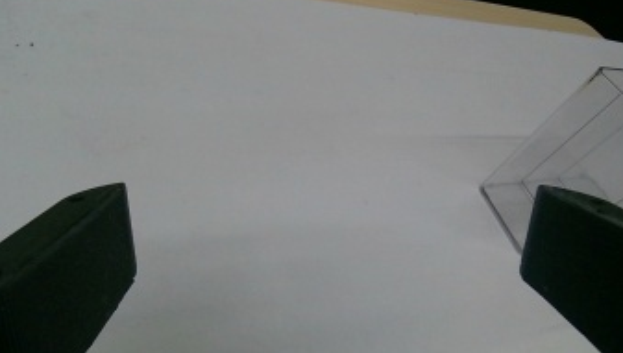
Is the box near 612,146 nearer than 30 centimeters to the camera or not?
yes
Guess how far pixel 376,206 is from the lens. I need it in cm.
about 24.7 centimeters
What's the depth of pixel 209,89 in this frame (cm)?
about 26.7 centimeters
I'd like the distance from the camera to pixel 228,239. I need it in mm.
about 202 millimeters
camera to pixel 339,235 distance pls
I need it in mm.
about 224 millimeters
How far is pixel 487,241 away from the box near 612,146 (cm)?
about 8.6 centimeters
